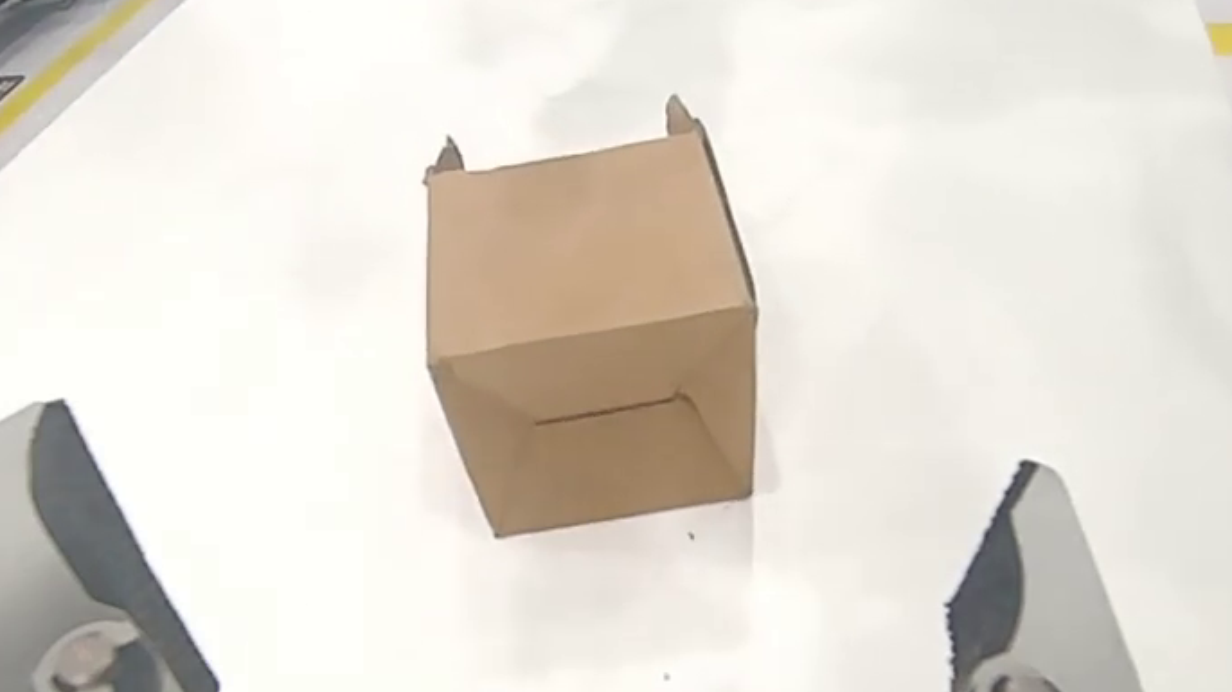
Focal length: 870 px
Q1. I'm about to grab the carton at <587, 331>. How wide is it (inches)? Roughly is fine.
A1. 3 inches

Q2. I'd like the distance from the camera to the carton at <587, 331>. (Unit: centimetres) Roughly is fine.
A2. 20 centimetres

